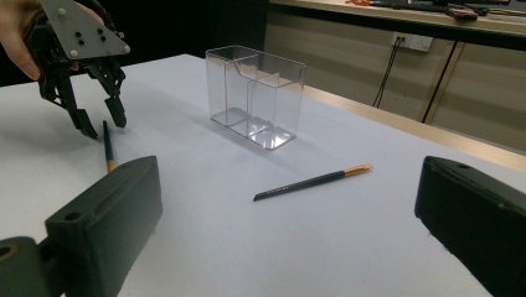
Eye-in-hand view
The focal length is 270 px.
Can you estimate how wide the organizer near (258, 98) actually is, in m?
0.132
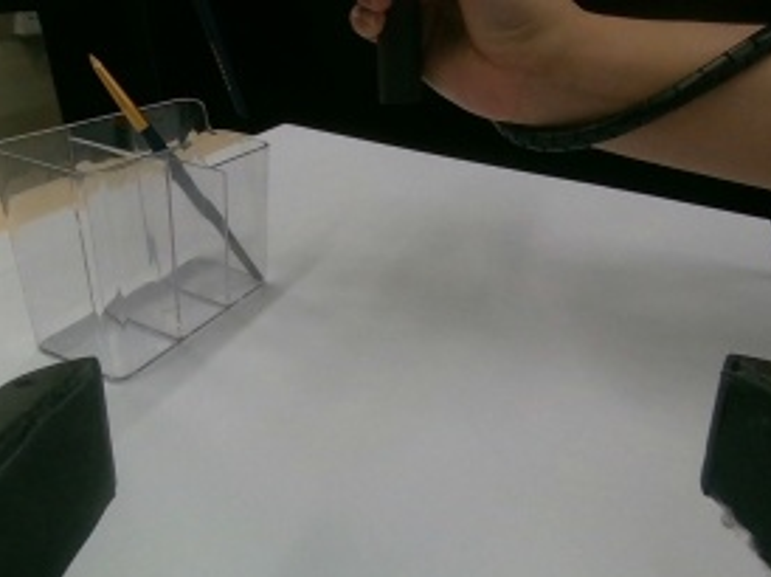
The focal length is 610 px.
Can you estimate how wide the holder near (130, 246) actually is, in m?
0.130
